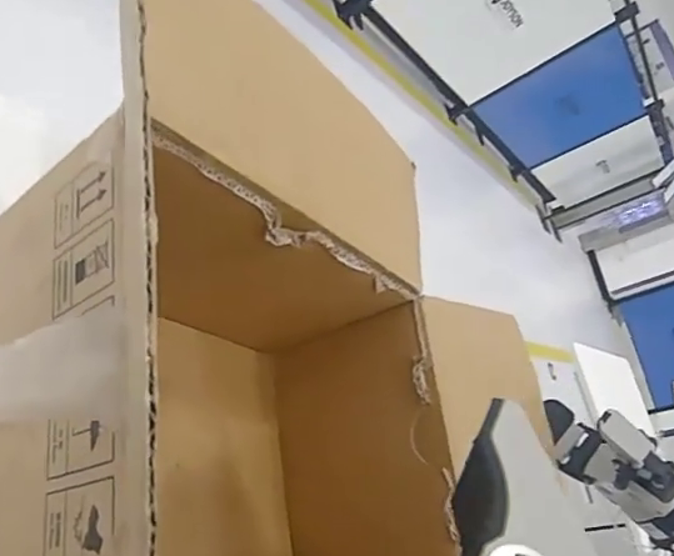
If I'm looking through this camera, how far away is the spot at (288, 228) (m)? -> 0.38 meters
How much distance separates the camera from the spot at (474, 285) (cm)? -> 354 centimeters
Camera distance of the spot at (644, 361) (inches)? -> 269 inches
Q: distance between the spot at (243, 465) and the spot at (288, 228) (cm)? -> 21 centimeters
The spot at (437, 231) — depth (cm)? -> 331 centimeters
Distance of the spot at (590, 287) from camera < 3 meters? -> No
